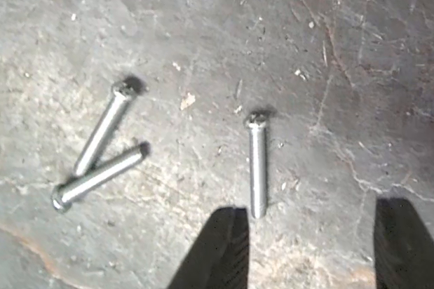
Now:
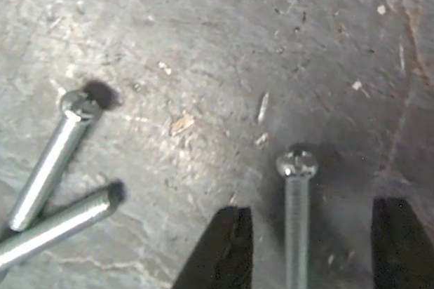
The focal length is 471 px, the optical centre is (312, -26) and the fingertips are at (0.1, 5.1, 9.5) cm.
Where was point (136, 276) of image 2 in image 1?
[156, 205]
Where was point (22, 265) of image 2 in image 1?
[79, 202]
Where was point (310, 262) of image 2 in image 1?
[268, 187]
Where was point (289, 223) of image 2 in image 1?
[255, 161]
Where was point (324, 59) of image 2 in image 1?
[276, 57]
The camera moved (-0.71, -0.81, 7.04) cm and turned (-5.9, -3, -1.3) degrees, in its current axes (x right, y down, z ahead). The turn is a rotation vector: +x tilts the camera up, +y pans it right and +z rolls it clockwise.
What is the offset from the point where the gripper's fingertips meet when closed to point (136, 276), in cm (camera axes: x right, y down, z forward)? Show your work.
In image 1: (156, 205)
Lens distortion: small
With the camera's turn undone = (156, 205) rotated by (5.9, 3, 1.3) degrees = (185, 141)
Shift in y = 141 - 276 = -135 px
Pixels from centre = 141 - (-26) = 167 px
Depth = (focal length * move down - pixels from centre * move ahead) / shift = (471 * (-0.81) - 167 * 7.04) / (-135) = (-381.51 - 1175.68) / (-135) = -1557.19 / (-135) = 11.5 cm
Right of the camera ~ -4.3 cm
Down from the camera ~ 6.9 cm
From the fingertips = (right, down, depth) - fingertips = (-4.3, 6.9, 11.5) - (0.1, 5.1, 9.5) = (-4.4, 1.8, 2.0) cm
Between the fingers? no
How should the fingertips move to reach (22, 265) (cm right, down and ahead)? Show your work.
In image 1: (79, 202)
Lens distortion: small
With the camera's turn undone = (79, 202) rotated by (5.9, 3, 1.3) degrees = (114, 136)
Shift in y = 136 - 265 = -129 px
Pixels from centre = 136 - (-26) = 162 px
Depth = (focal length * move down - pixels from centre * move ahead) / shift = (471 * (-0.81) - 162 * 7.04) / (-129) = (-381.51 - 1140.48) / (-129) = -1521.99 / (-129) = 11.8 cm
Right of the camera ~ -7.3 cm
Down from the camera ~ 6.8 cm
From the fingertips = (right, down, depth) - fingertips = (-7.3, 6.8, 11.8) - (0.1, 5.1, 9.5) = (-7.4, 1.7, 2.3) cm
Between the fingers? no
